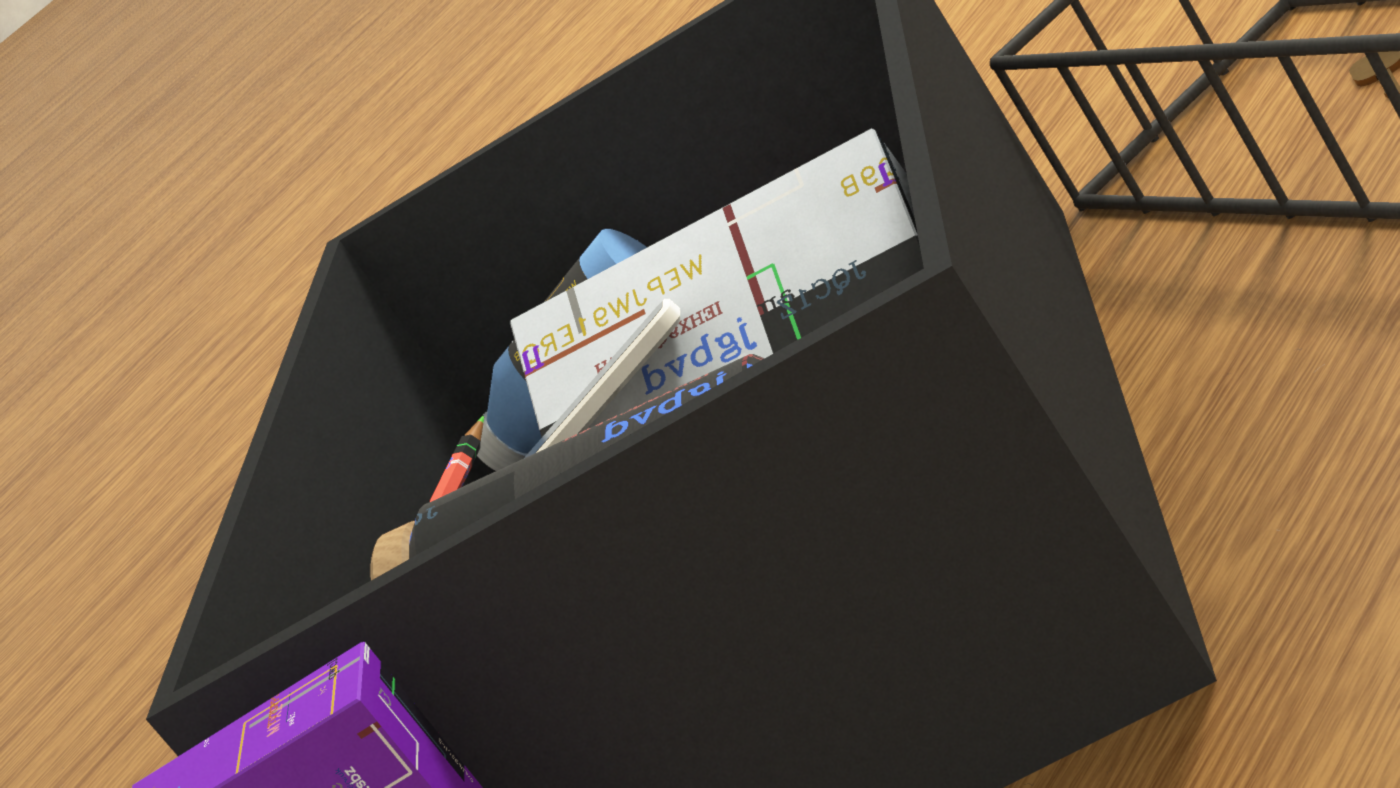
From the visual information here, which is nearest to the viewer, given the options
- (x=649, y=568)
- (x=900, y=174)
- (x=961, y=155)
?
(x=649, y=568)

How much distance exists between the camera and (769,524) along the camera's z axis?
759 mm

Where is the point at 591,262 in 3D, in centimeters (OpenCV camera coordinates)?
(-4.8, -5.8, 108.4)

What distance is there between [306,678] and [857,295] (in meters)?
0.271

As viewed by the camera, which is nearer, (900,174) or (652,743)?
(652,743)

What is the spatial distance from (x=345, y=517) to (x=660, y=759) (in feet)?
0.795

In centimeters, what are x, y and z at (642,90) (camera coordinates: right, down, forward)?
(-2.6, -13.7, 110.8)

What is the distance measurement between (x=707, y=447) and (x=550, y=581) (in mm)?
68

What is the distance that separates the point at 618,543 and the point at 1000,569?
0.392 feet

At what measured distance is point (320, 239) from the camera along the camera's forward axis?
1.880 metres

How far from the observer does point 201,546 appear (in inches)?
57.29

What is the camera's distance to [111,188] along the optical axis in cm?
253.8

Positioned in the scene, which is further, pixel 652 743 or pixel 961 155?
pixel 961 155

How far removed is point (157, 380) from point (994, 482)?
1175 mm

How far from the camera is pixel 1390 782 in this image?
2.288 feet

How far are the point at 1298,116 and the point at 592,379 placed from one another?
0.353 m

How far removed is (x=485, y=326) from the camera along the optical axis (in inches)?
45.69

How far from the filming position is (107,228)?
93.77 inches

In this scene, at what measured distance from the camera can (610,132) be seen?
3.665ft

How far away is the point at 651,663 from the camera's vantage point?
782 mm

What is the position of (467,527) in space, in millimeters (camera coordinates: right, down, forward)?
(-73, 42, 769)

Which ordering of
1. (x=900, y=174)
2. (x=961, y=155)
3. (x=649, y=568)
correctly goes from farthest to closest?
(x=900, y=174)
(x=961, y=155)
(x=649, y=568)

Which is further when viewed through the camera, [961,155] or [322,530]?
[322,530]
